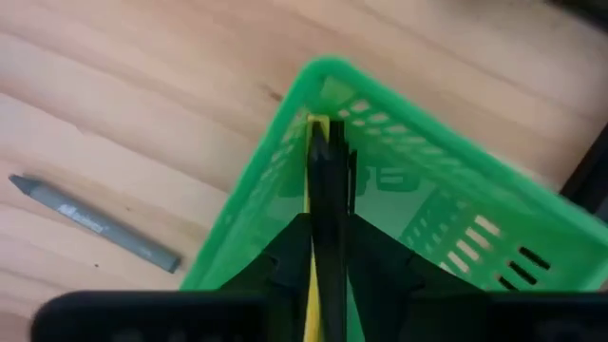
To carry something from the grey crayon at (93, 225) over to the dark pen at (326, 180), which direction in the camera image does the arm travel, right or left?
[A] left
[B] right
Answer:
[B] right
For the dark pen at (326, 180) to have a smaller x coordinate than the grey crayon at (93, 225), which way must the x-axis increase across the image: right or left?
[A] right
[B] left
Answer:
[B] left
